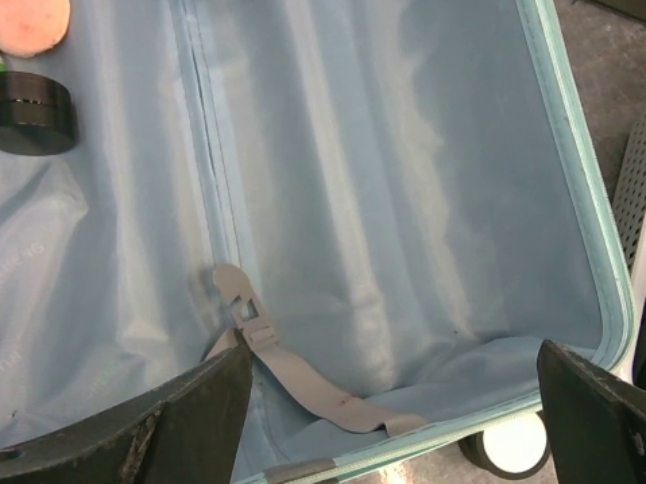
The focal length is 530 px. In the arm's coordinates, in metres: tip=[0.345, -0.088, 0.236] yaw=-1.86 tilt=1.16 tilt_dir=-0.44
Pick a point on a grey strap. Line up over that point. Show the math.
Grey strap: pixel (305, 383)
Spot straight below the gripper: (296, 398)
Offset right in the picture ≈ 0.006 m
Offset up in the picture ≈ 0.009 m
Picture right, in the arm's axes = (cos(yaw), sin(yaw)) = (cos(-1.86), sin(-1.86)) = (-0.285, -0.958)
Picture up, in the arm's axes = (-sin(yaw), cos(yaw)) = (0.958, -0.285)
Move = offset right * picture right + offset up * picture up = 0.006 * (-0.285, -0.958) + 0.009 * (0.958, -0.285) = (0.007, -0.008) m
Goal = tip + move = (0.345, -0.088) + (0.007, -0.008) = (0.352, -0.096) m
Length of the move = sqrt(0.007^2 + (-0.008)^2) = 0.011 m
Lined up before moving (within 0.02 m)? 0.011 < 0.02, so yes
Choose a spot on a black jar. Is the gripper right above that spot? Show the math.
Black jar: pixel (26, 111)
Spot straight below the gripper: (296, 398)
Offset right in the picture ≈ -0.161 m
Offset up in the picture ≈ 0.152 m
Picture right, in the arm's axes = (cos(yaw), sin(yaw)) = (cos(-1.86), sin(-1.86)) = (-0.285, -0.958)
Picture up, in the arm's axes = (-sin(yaw), cos(yaw)) = (0.958, -0.285)
Move = offset right * picture right + offset up * picture up = -0.161 * (-0.285, -0.958) + 0.152 * (0.958, -0.285) = (0.192, 0.111) m
Goal = tip + move = (0.345, -0.088) + (0.192, 0.111) = (0.537, 0.023) m
Length of the move = sqrt(0.192^2 + 0.111^2) = 0.222 m
Lined up (within 0.02 m)? 0.222 >= 0.02, so no
